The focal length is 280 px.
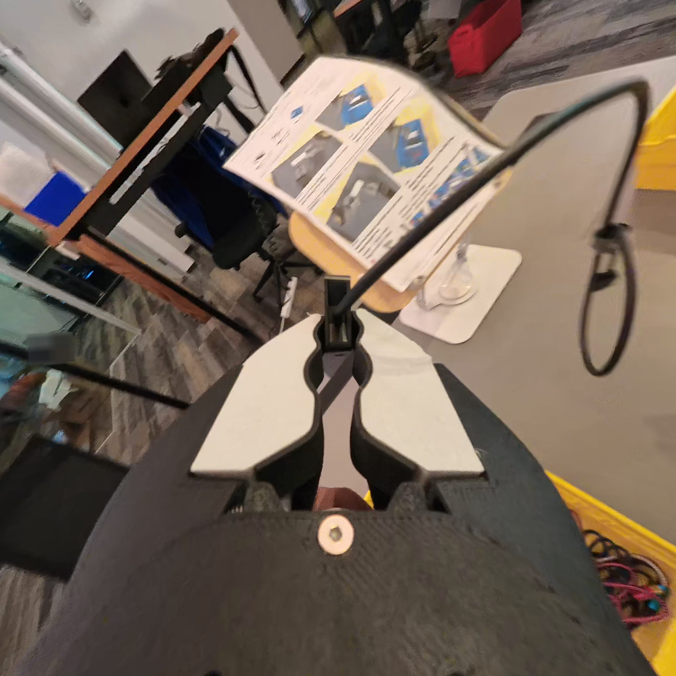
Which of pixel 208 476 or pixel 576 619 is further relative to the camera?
pixel 208 476

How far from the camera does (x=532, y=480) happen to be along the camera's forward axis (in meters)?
0.061

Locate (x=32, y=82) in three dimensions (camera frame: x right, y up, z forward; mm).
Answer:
(-2885, 2412, 2679)

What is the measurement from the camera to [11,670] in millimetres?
1912

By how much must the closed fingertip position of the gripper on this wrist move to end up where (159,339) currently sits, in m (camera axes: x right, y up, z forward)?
(-2.015, -0.028, 3.062)

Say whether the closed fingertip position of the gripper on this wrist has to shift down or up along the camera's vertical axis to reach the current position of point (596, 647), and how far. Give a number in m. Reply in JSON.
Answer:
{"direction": "down", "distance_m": 0.052}

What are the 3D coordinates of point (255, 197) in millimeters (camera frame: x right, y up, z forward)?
(-443, 758, 1529)

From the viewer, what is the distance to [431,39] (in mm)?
2930

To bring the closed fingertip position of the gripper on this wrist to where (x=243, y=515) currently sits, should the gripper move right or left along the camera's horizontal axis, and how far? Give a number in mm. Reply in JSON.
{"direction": "left", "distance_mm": 17}

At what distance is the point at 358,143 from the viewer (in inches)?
17.88

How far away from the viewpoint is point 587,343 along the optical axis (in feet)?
1.385

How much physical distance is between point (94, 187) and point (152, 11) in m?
3.597

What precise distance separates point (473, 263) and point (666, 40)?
207.0 cm

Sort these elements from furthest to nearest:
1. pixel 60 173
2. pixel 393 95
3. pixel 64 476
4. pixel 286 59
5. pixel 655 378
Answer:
pixel 286 59, pixel 60 173, pixel 64 476, pixel 393 95, pixel 655 378

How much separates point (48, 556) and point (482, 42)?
11.770ft

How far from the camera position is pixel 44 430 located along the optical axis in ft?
11.892

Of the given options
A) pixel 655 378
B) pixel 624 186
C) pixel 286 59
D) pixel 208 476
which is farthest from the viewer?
pixel 286 59

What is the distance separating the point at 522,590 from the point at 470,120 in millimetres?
603

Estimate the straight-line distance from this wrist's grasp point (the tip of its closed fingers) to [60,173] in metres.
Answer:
1.570

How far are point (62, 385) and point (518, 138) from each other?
13.740ft

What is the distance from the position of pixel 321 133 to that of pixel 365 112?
0.077 meters

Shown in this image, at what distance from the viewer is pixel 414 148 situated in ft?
1.488

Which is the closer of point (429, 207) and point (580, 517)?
point (580, 517)

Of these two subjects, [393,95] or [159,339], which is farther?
[159,339]

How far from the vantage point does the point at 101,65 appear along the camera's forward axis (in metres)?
2.982

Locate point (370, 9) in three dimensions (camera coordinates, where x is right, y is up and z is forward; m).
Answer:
(0.242, 2.442, 2.107)

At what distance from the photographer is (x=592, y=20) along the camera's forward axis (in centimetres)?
179.1
